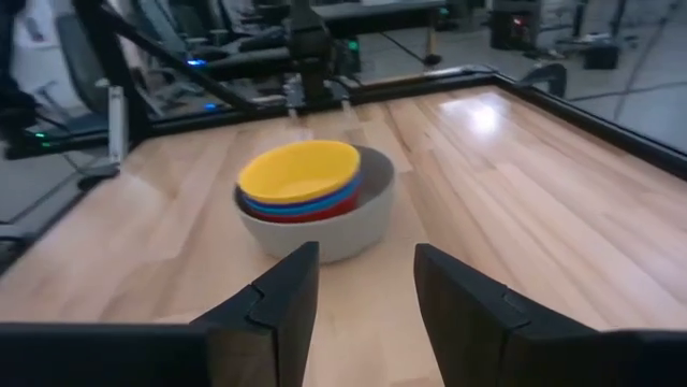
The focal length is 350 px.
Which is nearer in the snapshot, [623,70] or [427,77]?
[427,77]

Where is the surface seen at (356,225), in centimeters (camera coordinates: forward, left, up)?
(28.5, -1.3, -2.4)

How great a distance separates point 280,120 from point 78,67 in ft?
6.216

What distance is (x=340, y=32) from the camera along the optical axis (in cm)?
100.5

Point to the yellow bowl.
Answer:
(298, 170)

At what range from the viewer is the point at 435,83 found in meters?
0.725

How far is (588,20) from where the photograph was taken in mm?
3831

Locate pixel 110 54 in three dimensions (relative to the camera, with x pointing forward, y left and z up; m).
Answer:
(0.619, 0.415, 0.254)

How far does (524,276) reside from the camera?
0.947 ft

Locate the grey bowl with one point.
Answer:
(323,230)

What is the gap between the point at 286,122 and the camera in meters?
0.683

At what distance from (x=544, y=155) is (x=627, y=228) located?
0.151 metres

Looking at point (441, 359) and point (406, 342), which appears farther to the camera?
point (406, 342)

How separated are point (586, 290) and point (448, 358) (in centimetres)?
25.6

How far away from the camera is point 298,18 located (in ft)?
2.120

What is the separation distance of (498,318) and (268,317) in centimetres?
4.1

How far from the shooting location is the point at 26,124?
2.143 feet

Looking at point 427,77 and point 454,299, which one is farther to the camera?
point 427,77

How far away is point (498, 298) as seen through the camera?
69 millimetres
